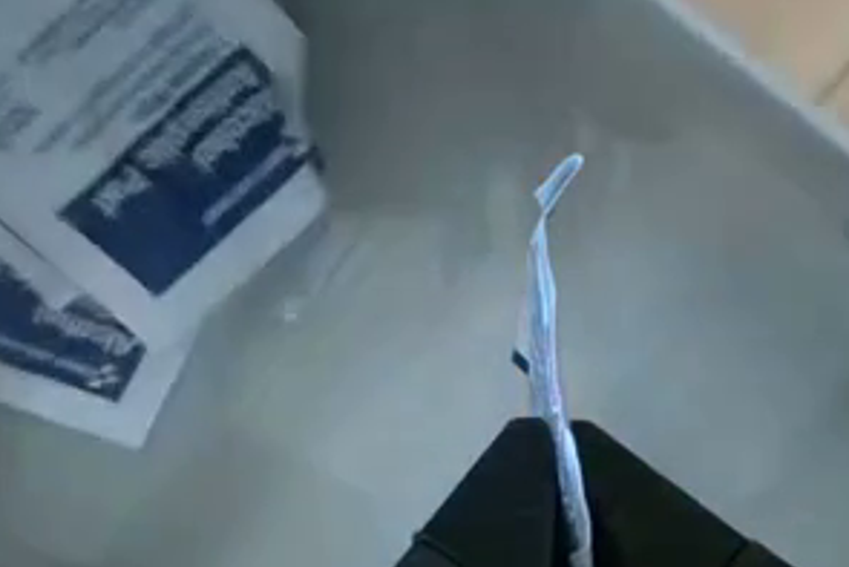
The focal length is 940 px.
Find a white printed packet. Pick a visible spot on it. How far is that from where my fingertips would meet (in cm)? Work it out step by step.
Where the fingertips would meet: pixel (561, 473), depth ≈ 11.0 cm
White printed packet: pixel (87, 102), depth ≈ 12.7 cm
Forward = object depth - fingertip depth = 12.7 - 11.0 = 1.7 cm
Right of the fingertips ≈ -6.3 cm
Down from the fingertips ≈ -4.8 cm
Total distance = sqrt(forward^2 + right^2 + down^2) = sqrt(1.7^2 + (-6.3)^2 + (-4.8)^2) = 8.1 cm
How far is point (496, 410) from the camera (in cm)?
16.6
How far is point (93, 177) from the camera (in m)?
0.132
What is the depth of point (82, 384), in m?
0.151
